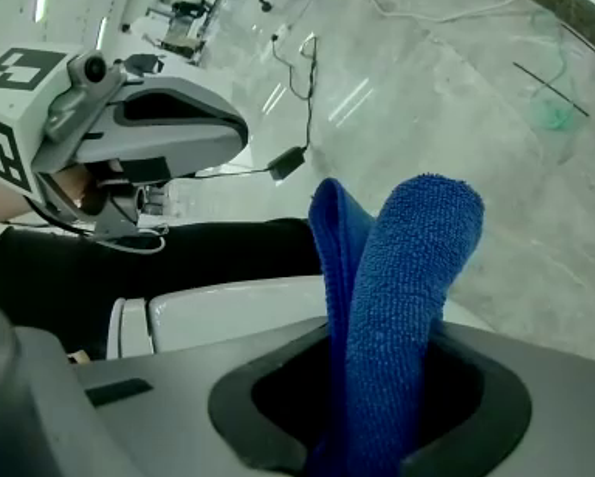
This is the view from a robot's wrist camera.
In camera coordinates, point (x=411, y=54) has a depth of thirty-nine centimetres.
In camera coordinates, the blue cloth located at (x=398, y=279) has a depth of seven centimetres.
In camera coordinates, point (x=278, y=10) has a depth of one hundred five centimetres.
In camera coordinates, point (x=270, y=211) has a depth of ninety-four centimetres.
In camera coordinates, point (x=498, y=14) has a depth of twenty-one centimetres.
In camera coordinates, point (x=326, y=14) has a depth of sixty-seven centimetres.
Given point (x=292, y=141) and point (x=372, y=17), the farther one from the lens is point (x=292, y=141).
